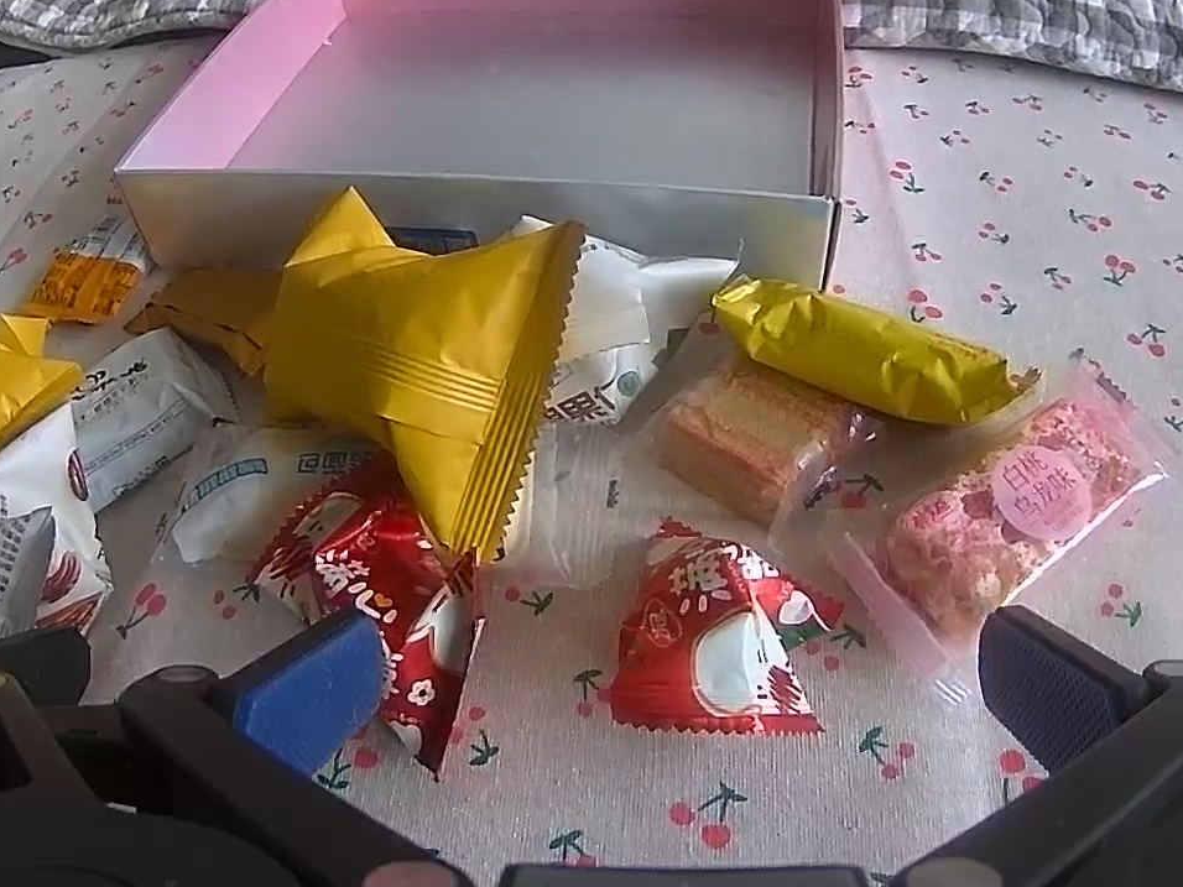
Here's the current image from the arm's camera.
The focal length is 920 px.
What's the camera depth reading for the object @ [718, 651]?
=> 17.6 cm.
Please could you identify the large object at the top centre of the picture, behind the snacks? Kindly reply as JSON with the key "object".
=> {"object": "open box"}
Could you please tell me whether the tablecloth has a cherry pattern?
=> Yes, it does.
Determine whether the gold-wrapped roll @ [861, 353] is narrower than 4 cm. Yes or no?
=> Yes.
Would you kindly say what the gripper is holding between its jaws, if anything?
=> Nothing; it's open and empty.
